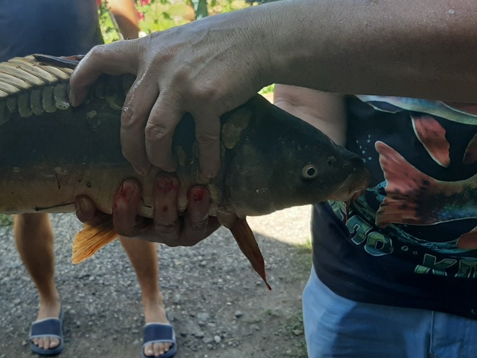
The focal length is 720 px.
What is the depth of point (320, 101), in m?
1.424
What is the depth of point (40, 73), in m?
1.320
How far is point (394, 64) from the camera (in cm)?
107.1
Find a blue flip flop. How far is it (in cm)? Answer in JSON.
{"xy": [47, 332], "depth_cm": 245.2}
